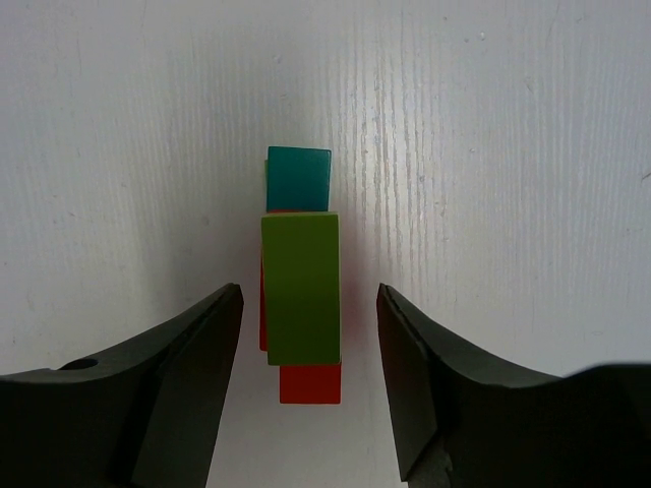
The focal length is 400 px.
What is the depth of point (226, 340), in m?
0.13
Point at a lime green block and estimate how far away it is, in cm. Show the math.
Location: (299, 241)
Endpoints: (299, 212), (305, 364)
Span in pixels = sqrt((305 - 299)^2 + (364 - 212)^2) = 152 px
Real span ≈ 4.9 cm
Distance from the camera = focal length * real span / span in pixels = 400 * 4.9 / 152 = 12.9 cm
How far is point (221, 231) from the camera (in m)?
0.20
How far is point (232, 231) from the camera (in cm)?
19.7
